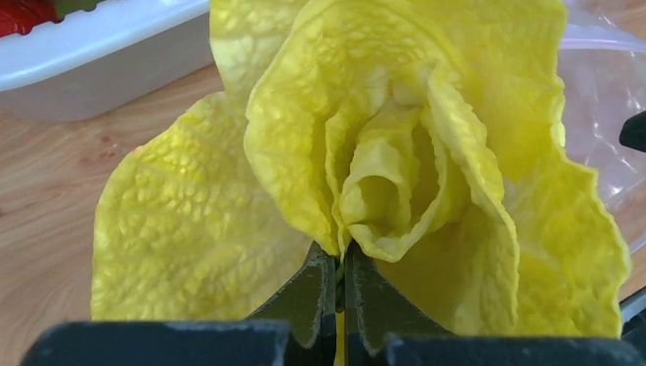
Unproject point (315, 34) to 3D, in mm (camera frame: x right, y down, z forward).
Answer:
(-2, -40, 115)

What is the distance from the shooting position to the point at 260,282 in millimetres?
141

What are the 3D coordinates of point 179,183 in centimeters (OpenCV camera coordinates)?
(-4.5, 0.0, 13.7)

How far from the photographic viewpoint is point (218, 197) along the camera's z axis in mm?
141

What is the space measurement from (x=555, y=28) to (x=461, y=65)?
2.6 cm

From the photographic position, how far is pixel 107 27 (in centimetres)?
16.3

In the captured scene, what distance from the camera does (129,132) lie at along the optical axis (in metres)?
0.302

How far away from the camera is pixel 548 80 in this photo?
115 mm

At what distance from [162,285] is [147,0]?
10.8cm

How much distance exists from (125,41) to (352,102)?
0.310 ft

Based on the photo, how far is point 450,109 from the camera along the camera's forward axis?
112mm

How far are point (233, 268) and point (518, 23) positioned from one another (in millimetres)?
111

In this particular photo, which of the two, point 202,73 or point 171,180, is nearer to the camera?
point 171,180

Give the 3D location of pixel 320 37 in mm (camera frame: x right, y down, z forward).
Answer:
(-1, -39, 116)

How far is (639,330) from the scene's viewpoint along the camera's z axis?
0.358 meters

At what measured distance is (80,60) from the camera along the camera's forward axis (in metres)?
0.161

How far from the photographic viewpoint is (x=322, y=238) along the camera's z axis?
0.120 m

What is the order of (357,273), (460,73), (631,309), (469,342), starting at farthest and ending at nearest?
(631,309) > (460,73) > (357,273) > (469,342)

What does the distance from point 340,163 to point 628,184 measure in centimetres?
37.0

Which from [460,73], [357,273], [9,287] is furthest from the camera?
[9,287]

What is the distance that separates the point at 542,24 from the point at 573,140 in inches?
12.02

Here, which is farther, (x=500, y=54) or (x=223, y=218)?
(x=223, y=218)

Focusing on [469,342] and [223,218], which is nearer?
[469,342]
